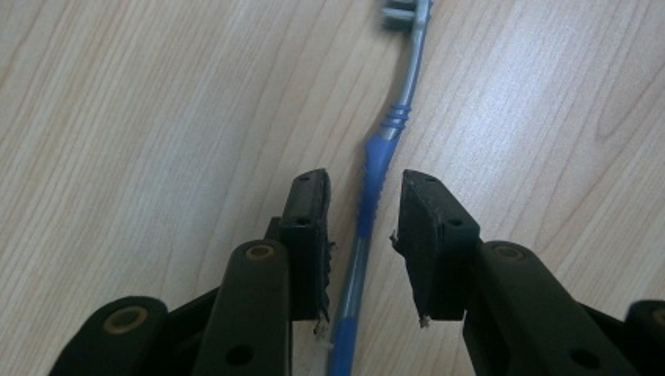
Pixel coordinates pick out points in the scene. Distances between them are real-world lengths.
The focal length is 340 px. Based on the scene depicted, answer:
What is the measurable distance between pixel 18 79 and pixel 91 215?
61mm

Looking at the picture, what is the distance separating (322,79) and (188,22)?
5.6cm

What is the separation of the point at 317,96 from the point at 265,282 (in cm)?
8.7

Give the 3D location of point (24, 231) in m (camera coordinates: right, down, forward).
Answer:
(-0.126, 0.018, 0.139)

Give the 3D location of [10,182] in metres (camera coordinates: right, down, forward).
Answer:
(-0.131, -0.002, 0.137)

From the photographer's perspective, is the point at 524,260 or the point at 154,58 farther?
the point at 154,58

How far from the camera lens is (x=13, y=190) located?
138 mm

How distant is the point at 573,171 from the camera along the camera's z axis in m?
0.131

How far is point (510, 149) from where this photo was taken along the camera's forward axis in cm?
13.1

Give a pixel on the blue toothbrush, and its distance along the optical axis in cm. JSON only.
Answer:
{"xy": [375, 177], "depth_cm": 12.4}

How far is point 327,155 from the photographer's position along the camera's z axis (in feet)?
0.438

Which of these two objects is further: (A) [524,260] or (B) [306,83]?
(B) [306,83]

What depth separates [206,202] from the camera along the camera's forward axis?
13.6cm

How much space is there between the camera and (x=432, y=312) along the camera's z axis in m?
0.078

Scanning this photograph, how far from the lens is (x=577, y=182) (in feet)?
0.429

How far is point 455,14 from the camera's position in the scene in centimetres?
12.9

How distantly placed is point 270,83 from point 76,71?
0.255 ft
